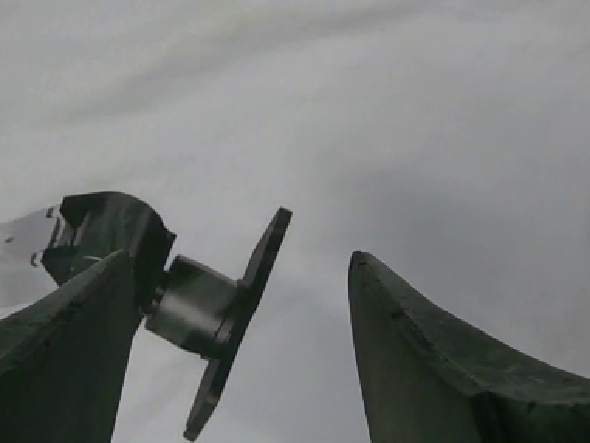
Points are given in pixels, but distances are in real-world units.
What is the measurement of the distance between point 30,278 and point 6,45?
10.1 cm

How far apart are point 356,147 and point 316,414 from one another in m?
0.125

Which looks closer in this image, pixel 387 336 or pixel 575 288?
pixel 387 336

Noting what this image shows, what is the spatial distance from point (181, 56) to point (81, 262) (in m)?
0.101

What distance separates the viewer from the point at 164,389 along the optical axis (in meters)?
0.282

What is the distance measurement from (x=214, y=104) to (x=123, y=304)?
140 mm

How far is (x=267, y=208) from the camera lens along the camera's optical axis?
0.268m

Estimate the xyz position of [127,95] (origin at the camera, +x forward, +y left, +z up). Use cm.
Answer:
(25.4, 7.1, 5.4)

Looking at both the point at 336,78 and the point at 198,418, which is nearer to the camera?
the point at 336,78

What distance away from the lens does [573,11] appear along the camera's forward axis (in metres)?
0.262

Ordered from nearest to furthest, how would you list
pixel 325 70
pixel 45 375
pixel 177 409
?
pixel 45 375, pixel 325 70, pixel 177 409

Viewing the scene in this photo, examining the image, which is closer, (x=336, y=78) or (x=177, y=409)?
(x=336, y=78)

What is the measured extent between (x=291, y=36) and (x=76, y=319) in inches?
7.14

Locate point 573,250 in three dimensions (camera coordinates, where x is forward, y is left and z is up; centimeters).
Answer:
(28.5, -12.7, -1.3)

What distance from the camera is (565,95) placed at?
10.62 inches

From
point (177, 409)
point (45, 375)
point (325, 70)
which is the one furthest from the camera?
point (177, 409)

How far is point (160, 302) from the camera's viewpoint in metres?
0.273

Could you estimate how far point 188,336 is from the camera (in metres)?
0.277

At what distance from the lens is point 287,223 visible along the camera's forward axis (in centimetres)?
27.0

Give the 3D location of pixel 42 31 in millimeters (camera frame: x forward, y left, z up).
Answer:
(246, 106, 79)

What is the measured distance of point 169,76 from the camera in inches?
9.97

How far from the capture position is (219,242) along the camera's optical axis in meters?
0.270
